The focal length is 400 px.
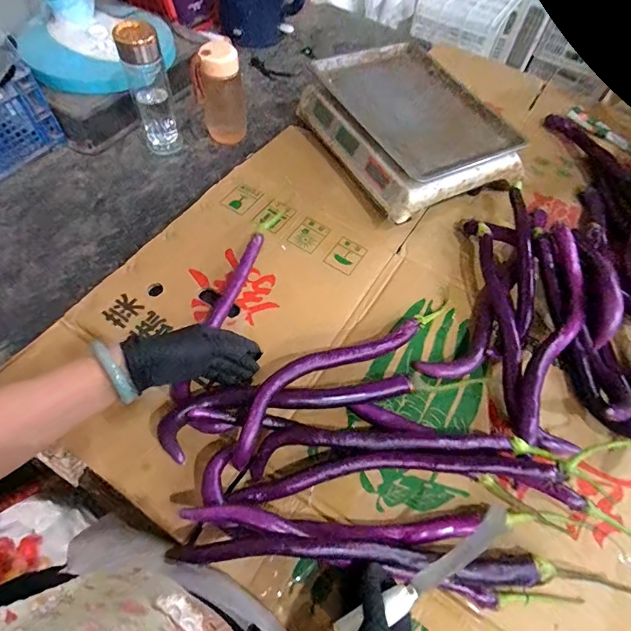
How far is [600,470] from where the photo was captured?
1.601 ft

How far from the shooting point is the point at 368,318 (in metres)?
0.585

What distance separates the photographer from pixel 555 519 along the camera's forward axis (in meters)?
0.454

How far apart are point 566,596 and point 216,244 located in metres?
0.617

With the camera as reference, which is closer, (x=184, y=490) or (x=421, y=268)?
(x=184, y=490)

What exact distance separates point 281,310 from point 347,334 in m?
0.100

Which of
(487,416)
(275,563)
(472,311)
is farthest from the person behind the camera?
(472,311)

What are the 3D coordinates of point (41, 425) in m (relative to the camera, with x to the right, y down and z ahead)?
(-0.244, 0.098, 0.357)

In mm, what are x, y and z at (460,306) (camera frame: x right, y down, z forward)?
(216, -14, 599)

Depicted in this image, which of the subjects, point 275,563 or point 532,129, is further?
point 532,129

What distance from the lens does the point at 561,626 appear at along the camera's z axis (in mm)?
412

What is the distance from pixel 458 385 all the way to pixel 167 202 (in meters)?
0.561

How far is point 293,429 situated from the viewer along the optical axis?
1.521 feet

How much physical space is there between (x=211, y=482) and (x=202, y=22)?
99.8 cm

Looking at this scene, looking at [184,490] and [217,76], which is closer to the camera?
[184,490]

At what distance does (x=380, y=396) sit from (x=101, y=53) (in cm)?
79.0

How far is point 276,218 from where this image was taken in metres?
0.611

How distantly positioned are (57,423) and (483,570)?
1.448ft

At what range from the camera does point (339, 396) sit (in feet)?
1.563

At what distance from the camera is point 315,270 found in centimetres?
61.5

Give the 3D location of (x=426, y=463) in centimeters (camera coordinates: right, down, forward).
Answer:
(12.5, 16.5, 44.8)

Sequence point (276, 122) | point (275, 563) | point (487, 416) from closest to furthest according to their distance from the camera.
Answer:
point (275, 563) < point (487, 416) < point (276, 122)

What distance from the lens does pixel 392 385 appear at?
1.617 ft
